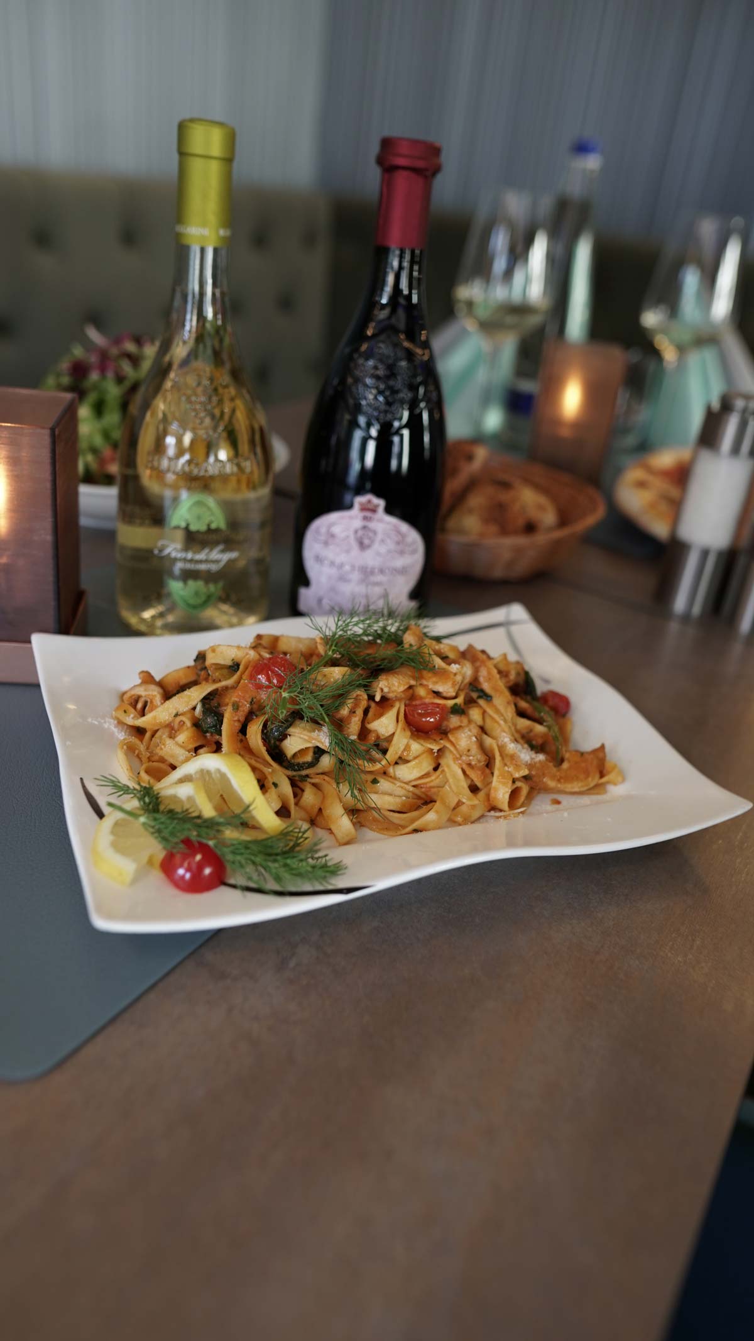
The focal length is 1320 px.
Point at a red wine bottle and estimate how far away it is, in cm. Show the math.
Pixel: (379, 424)
Opposite edges: (351, 609), (415, 143)
Size in the image = √((415 − 351)² + (609 − 143)²) = 470 px
Real size ≈ 28.4 cm
Distance = focal length × real size / size in the image = 1320 × 28.4 / 470 = 79.8 cm
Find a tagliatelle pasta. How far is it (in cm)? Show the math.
Pixel: (363, 728)
Opposite edges: (118, 708), (616, 764)
Size in the image = √((616 − 118)² + (764 − 708)²) = 501 px
Real size ≈ 23.9 cm
Distance = focal length × real size / size in the image = 1320 × 23.9 / 501 = 63.0 cm
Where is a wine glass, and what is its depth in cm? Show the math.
Pixel: (504, 276)
Opposite edges: (480, 435), (520, 190)
Size in the image = √((520 − 480)² + (435 − 190)²) = 248 px
Real size ≈ 21.6 cm
Distance = focal length × real size / size in the image = 1320 × 21.6 / 248 = 115.0 cm
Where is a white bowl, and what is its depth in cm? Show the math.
Pixel: (106, 495)
Opposite edges: (79, 511), (288, 449)
Size in the image = √((288 − 79)² + (511 − 449)²) = 218 px
Real size ≈ 14.6 cm
Distance = focal length × real size / size in the image = 1320 × 14.6 / 218 = 88.4 cm
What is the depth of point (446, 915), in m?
0.583
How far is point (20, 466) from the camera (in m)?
0.653
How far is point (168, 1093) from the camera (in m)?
0.493
